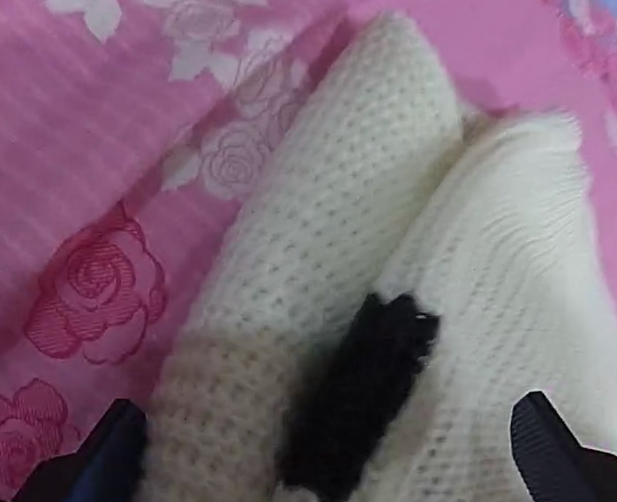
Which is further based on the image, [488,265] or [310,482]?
[488,265]

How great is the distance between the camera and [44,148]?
0.105 m

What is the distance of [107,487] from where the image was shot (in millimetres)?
85

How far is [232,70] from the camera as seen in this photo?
13.5 centimetres

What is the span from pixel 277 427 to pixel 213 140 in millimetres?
69

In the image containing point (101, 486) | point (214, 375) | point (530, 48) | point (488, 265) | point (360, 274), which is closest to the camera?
point (101, 486)

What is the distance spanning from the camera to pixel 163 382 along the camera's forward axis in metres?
0.105

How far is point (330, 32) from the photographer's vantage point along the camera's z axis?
0.157 metres

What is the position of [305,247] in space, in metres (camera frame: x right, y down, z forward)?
(-0.001, -0.001, 0.118)

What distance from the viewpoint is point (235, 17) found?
137 mm

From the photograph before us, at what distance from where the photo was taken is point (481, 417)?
13.4 centimetres

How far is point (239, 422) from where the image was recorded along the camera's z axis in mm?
102

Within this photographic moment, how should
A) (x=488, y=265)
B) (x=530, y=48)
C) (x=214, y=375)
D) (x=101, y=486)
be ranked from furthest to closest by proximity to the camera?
(x=530, y=48)
(x=488, y=265)
(x=214, y=375)
(x=101, y=486)

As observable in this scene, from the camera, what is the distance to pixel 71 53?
0.109m

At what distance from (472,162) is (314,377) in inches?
3.13

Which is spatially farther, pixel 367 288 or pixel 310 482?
pixel 367 288

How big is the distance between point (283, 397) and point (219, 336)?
18mm

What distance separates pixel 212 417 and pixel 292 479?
0.81 inches

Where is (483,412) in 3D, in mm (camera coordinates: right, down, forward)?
(47, 43, 136)

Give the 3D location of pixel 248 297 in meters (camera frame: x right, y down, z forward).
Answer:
(-0.012, 0.010, 0.111)

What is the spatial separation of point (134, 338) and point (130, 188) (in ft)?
0.109

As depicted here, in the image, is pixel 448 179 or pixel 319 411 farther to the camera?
pixel 448 179

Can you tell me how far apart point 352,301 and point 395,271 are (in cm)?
1.4
